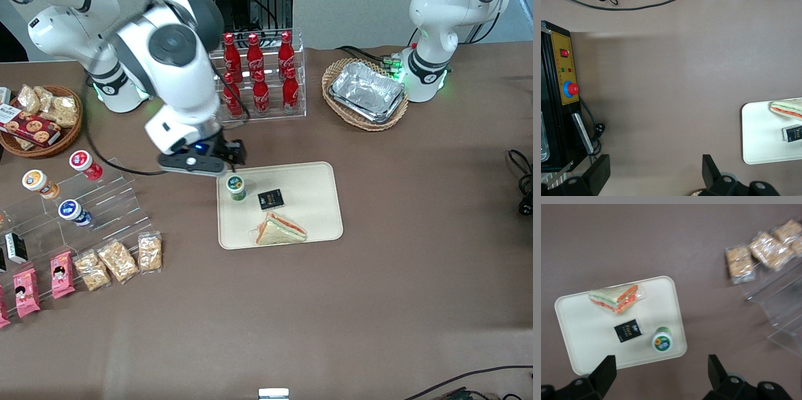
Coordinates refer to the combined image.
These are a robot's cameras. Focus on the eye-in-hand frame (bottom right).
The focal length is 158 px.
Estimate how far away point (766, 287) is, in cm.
50.6
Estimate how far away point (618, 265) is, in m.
0.490
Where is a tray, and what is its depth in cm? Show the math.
Location: (585, 335)
Endpoints: (563, 338), (680, 314)
Apparent span = √((680 − 563)² + (338 − 314)²) = 119 px
Physical span ≈ 39.1 cm
Distance = focal length × physical span ÷ apparent span = 158 × 39.1 ÷ 119 = 51.9 cm
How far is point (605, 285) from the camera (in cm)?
49.6
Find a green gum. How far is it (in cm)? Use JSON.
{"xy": [662, 341], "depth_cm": 42.8}
